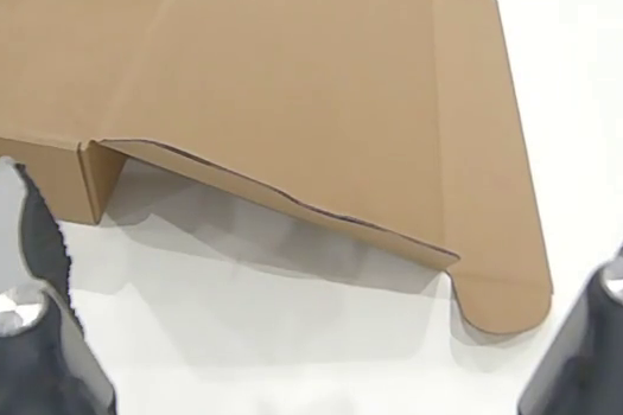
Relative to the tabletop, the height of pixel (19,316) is 20.0 cm.
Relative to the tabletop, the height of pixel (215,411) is 0.0 cm.
